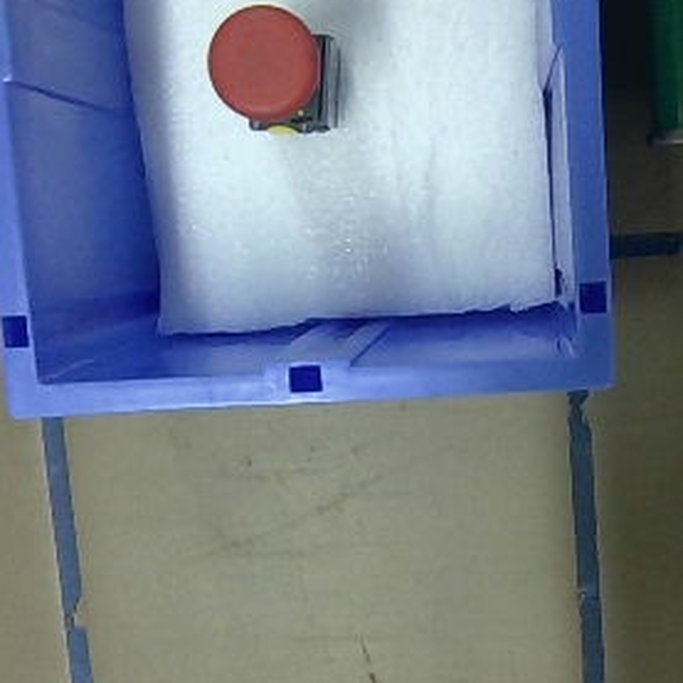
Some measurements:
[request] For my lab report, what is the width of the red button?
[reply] About 0.038 m
